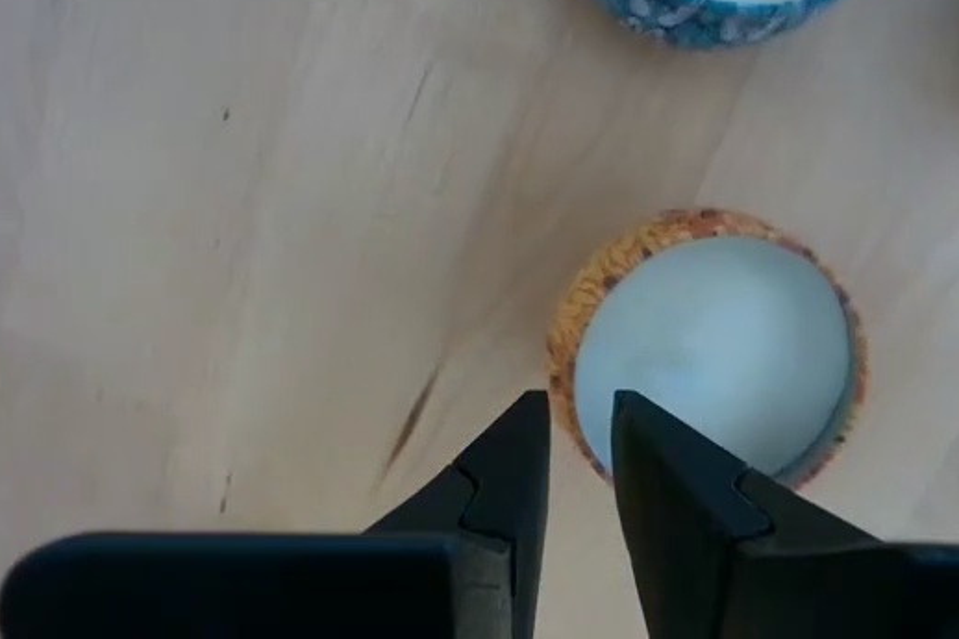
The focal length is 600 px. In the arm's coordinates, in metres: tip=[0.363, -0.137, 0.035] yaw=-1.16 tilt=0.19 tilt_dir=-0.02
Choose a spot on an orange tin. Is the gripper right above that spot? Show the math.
Orange tin: at (711, 341)
Spot straight below the gripper: (571, 404)
Error right in the image: about 0.026 m
Error up in the image: about 0.013 m
Image right, in the arm's axes = (cos(yaw), sin(yaw)) = (cos(-1.16), sin(-1.16)) = (0.399, -0.917)
Image up, in the arm's axes = (-sin(yaw), cos(yaw)) = (0.917, 0.399)
Move = error right * image right + error up * image up = 0.026 * (0.399, -0.917) + 0.013 * (0.917, 0.399) = (0.022, -0.019) m
New position = tip + move = (0.363, -0.137) + (0.022, -0.019) = (0.385, -0.156) m
Length of the move = sqrt(0.022^2 + (-0.019)^2) = 0.029 m
Lined up (within 0.02 m)? 0.029 >= 0.02, so no
